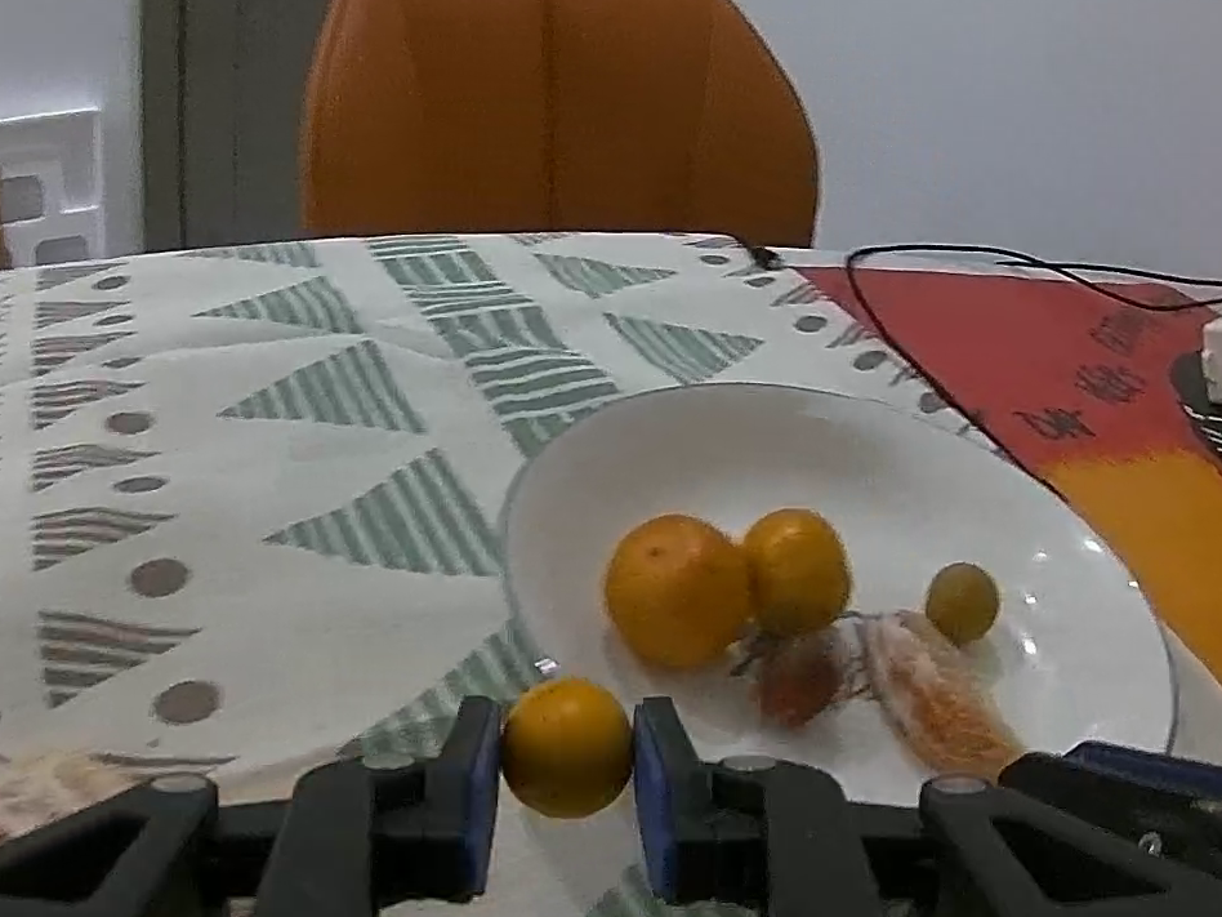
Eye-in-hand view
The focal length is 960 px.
The yellow fruit @ [678, 595]: how wide? Report lengths in mm.

I'd say 41 mm.

Could you estimate how far the yellow fruit @ [678, 595] is from the camera? Report lengths in mm.

257 mm or so.

Camera distance of the small orange fruit @ [792, 547]? Report lengths in mm.

Roughly 272 mm.

